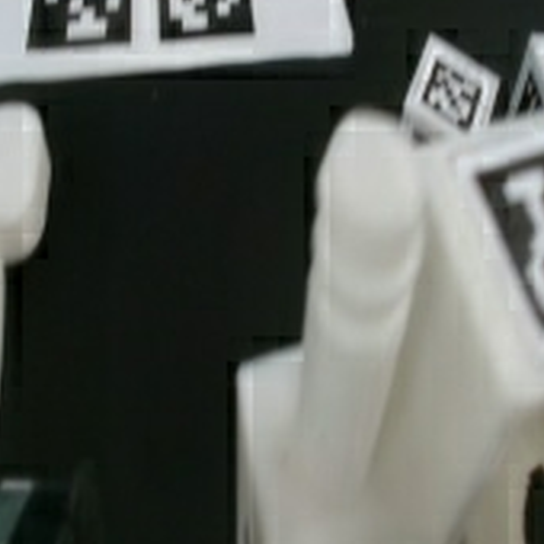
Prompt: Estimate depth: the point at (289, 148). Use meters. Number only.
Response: 0.222

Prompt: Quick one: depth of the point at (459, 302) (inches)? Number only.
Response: 3.0

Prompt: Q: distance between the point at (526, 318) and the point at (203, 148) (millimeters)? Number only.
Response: 164

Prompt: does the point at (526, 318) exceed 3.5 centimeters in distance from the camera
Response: yes

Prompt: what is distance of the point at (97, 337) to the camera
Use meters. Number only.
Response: 0.183

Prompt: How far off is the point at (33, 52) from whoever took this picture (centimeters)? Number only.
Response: 23.6

